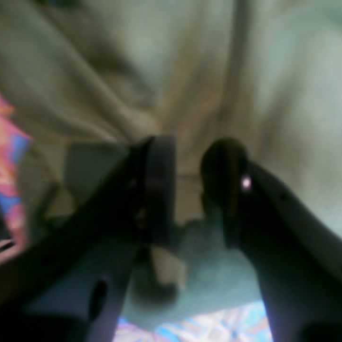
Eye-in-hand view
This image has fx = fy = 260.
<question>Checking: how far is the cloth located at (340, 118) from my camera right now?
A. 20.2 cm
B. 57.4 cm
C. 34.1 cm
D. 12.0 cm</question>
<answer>D. 12.0 cm</answer>
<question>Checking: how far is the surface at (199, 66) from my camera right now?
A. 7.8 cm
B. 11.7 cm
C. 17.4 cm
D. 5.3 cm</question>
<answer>B. 11.7 cm</answer>
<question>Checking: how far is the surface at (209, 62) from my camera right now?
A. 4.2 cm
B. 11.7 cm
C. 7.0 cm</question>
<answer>B. 11.7 cm</answer>
